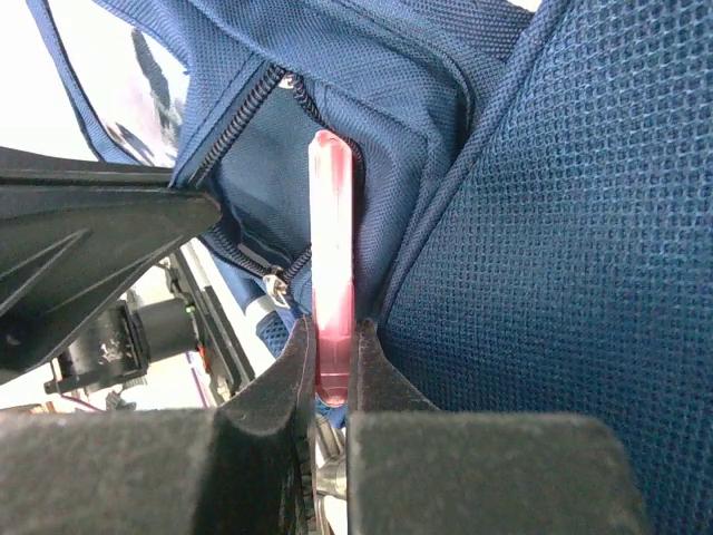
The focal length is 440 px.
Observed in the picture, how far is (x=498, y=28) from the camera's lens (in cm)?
8.1

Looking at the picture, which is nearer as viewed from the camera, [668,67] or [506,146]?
[668,67]

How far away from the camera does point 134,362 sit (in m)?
0.436

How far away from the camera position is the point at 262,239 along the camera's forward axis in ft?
0.564

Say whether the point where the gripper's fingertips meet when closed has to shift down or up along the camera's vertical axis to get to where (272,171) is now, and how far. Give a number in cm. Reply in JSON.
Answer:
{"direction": "up", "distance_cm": 5.6}

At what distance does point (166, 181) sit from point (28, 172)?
0.034 metres

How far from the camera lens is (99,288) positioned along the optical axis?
13.5 cm

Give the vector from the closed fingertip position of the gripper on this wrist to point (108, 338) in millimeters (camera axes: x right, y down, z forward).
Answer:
(-234, 45, 264)

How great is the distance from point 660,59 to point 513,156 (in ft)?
0.088

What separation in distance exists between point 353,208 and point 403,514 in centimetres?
10.7

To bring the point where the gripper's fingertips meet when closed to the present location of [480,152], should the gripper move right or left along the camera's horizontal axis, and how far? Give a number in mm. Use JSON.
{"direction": "right", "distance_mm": 30}

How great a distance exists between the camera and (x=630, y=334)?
0.078 m

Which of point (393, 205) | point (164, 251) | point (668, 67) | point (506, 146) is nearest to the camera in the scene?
point (668, 67)

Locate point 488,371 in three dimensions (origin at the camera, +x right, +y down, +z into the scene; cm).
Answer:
(3.1, 2.4, 10.4)

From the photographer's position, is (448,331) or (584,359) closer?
(584,359)

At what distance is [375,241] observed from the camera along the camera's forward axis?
12.1 centimetres

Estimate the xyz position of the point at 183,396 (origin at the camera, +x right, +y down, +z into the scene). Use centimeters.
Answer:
(-25.1, 17.8, 61.7)

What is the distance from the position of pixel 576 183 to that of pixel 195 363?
553 mm

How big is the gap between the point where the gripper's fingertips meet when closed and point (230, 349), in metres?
0.325

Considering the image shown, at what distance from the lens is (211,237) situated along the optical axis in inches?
6.58

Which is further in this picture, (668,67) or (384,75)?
(384,75)

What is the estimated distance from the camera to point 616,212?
75 mm

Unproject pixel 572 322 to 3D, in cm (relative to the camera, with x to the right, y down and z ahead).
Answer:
(4.2, 1.0, 8.5)

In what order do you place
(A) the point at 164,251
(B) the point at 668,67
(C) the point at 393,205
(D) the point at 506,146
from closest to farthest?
(B) the point at 668,67, (D) the point at 506,146, (C) the point at 393,205, (A) the point at 164,251

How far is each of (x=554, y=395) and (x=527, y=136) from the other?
54mm

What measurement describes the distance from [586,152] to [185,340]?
0.476 m

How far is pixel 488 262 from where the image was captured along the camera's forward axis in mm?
96
